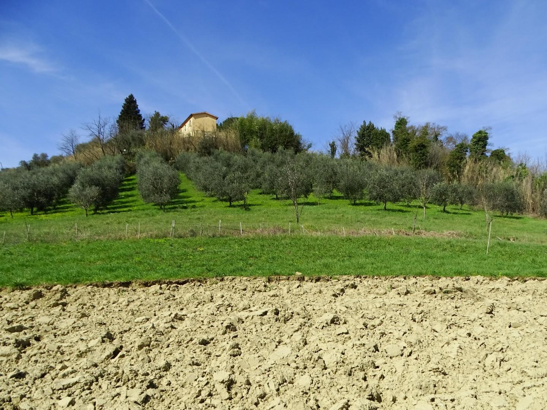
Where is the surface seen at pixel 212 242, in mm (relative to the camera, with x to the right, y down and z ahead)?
(-3192, 2002, 18156)

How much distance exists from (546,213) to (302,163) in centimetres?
3421

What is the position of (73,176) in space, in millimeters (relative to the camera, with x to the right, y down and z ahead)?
(-32674, -4707, 56188)

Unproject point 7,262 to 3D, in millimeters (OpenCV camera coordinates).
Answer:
(-10660, 2313, 13805)

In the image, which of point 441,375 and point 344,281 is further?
point 344,281

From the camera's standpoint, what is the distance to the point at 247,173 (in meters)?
51.6

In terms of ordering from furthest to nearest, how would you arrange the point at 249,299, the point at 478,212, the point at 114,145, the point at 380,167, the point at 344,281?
the point at 114,145 > the point at 380,167 > the point at 478,212 > the point at 344,281 > the point at 249,299

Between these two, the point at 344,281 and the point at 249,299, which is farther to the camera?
the point at 344,281

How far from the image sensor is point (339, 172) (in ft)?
163

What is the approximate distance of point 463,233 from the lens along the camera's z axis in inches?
992

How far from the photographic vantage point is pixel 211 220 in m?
31.2

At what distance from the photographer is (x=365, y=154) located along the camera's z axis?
7612 cm

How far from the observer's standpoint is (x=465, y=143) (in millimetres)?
71688

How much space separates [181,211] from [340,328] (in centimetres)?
3192

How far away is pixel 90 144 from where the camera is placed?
256 feet

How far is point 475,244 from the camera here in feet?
63.2

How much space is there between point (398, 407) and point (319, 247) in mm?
12083

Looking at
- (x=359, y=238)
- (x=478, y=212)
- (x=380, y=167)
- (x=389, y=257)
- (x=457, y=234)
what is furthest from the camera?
(x=380, y=167)

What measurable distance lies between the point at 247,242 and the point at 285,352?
11709 mm

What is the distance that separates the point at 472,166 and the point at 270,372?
6815cm

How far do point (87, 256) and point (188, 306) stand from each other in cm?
807

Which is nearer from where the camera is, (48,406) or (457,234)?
(48,406)

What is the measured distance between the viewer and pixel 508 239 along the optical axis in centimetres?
2378
